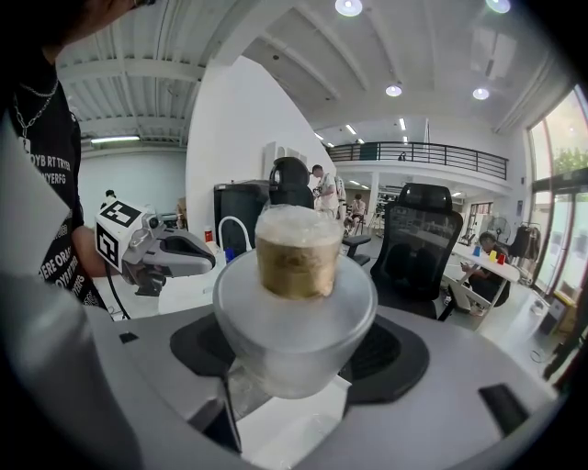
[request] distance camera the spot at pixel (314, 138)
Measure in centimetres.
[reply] Somewhere near 311.4 cm.
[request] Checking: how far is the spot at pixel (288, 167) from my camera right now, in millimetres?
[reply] The camera is 693 mm from the spot at pixel (288, 167).
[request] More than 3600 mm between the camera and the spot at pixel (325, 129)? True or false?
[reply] True.
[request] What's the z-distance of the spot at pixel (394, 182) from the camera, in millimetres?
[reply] Close to 5199 mm.
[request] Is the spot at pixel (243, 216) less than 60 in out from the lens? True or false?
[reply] True.
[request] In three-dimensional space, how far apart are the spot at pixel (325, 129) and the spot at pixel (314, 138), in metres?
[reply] That's roughly 3.809 m.
